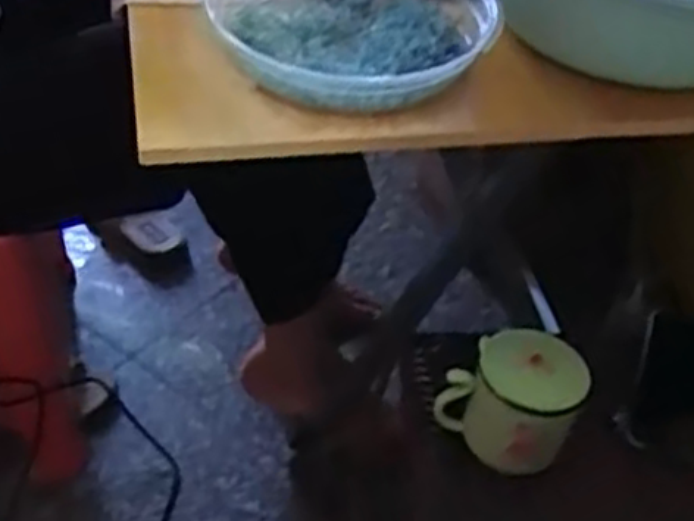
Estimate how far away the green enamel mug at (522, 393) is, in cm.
80.1
